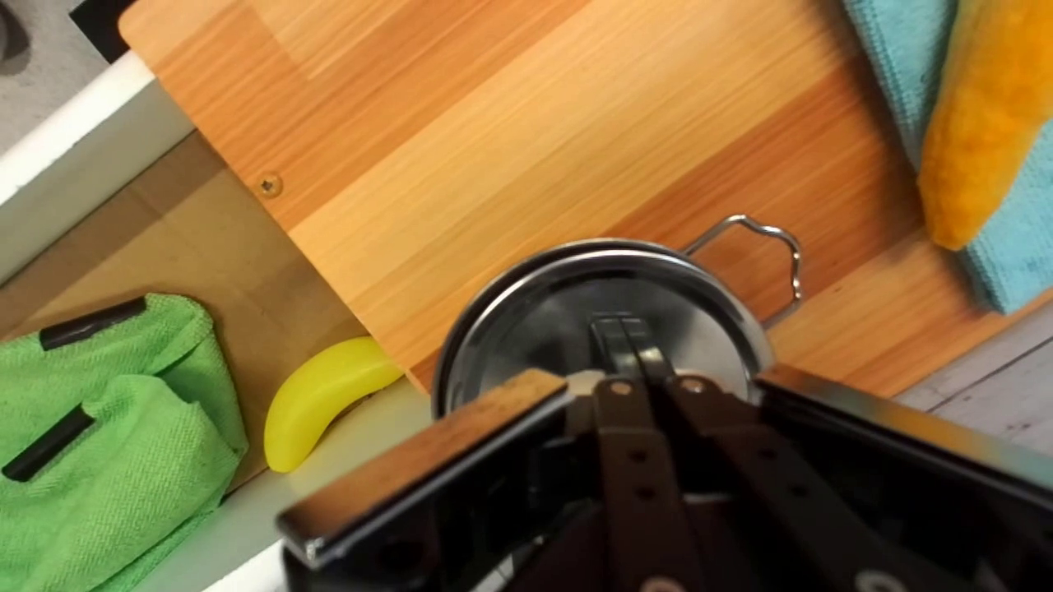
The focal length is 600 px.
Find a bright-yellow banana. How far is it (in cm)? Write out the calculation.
Pixel: (328, 403)
Edges: (293, 371), (335, 419)
Size in pixels = √((335 − 293)² + (419 − 371)²) = 64 px
Actual size ≈ 3.1 cm
Depth = focal length × actual size ÷ size in pixels = 600 × 3.1 ÷ 64 = 29.1 cm
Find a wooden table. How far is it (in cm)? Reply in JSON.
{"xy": [494, 149], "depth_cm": 18.8}
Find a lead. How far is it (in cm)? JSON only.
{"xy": [534, 321], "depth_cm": 17.4}
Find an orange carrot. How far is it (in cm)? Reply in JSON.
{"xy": [978, 149], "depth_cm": 15.9}
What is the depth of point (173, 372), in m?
0.29
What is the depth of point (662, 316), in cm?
17.3
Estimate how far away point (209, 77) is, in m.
0.18
